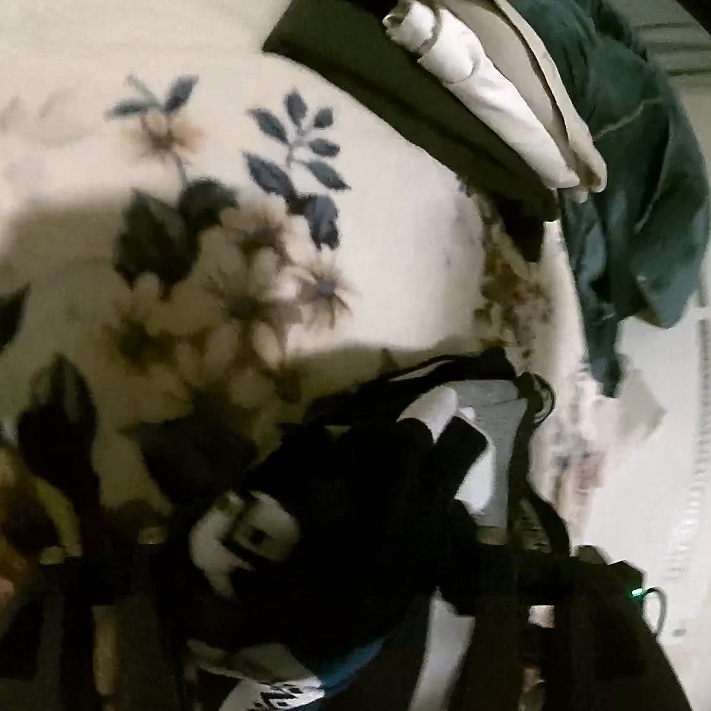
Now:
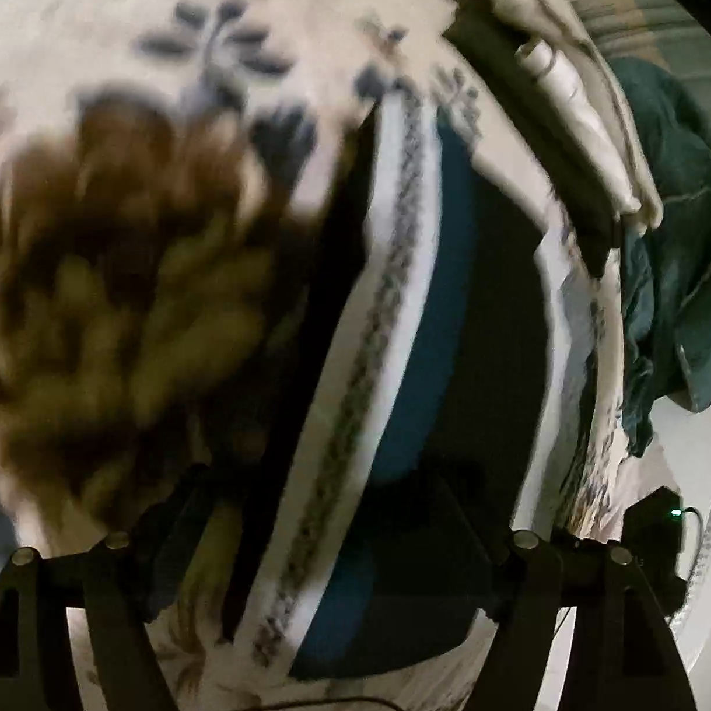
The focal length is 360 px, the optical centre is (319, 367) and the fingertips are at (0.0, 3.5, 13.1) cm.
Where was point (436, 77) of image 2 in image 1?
[258, 132]
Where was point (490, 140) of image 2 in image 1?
[361, 183]
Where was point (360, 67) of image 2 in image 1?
[121, 208]
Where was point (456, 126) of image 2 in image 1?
[302, 193]
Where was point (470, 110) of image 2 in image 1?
[321, 154]
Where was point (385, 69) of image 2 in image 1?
[163, 186]
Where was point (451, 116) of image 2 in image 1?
[292, 184]
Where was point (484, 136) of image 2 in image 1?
[350, 184]
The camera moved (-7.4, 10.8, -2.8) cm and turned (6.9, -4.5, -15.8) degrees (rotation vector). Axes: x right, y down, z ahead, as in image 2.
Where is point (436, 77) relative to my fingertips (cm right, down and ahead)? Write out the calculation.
Match in image 1: (258, 132)
Lens distortion: too large to triangulate
Depth by eye ≈ 17.9 cm
Right of the camera ≈ 8.2 cm
Down from the camera ≈ -20.2 cm
From the fingertips = (right, down, depth) - fingertips = (8.2, -20.2, 17.9) - (0.0, 3.5, 13.1) = (8.2, -23.7, 4.8) cm
Between the fingers? no
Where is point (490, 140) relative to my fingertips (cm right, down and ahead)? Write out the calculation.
Match in image 1: (361, 183)
Lens distortion: too large to triangulate
Depth by eye ≈ 21.8 cm
Right of the camera ≈ 13.6 cm
Down from the camera ≈ -17.9 cm
From the fingertips = (right, down, depth) - fingertips = (13.6, -17.9, 21.8) - (0.0, 3.5, 13.1) = (13.6, -21.4, 8.7) cm
Between the fingers? no
